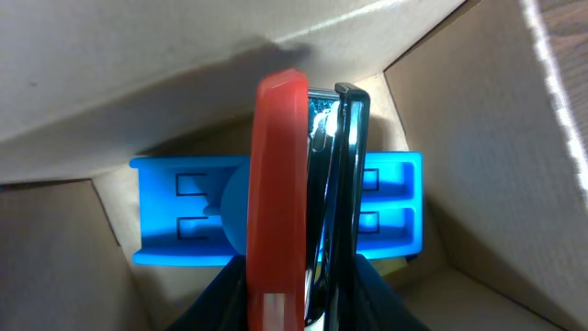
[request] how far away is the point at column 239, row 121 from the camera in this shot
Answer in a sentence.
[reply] Looking through the camera, the point at column 239, row 121 is about 16.7 cm away.
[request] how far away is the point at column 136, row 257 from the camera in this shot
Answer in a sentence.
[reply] Looking through the camera, the point at column 136, row 257 is about 13.8 cm away.
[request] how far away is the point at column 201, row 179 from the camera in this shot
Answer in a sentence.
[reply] Looking through the camera, the point at column 201, row 179 is about 14.2 cm away.
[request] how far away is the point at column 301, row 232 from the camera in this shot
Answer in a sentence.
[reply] Looking through the camera, the point at column 301, row 232 is about 7.3 cm away.
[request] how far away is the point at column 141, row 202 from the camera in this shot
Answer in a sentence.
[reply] Looking through the camera, the point at column 141, row 202 is about 14.2 cm away.
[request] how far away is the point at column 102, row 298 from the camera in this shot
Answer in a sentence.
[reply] Looking through the camera, the point at column 102, row 298 is about 14.4 cm away.
